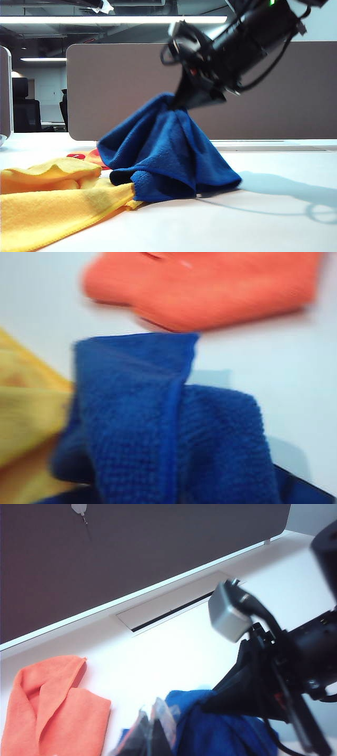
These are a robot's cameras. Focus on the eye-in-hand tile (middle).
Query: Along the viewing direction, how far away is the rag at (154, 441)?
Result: 10.8 cm
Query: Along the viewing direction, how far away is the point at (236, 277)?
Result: 26.9 cm
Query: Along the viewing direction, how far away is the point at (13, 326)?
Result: 33.0 cm
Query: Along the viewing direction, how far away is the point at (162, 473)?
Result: 10.1 cm
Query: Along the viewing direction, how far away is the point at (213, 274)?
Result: 28.1 cm
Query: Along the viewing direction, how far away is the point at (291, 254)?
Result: 25.3 cm
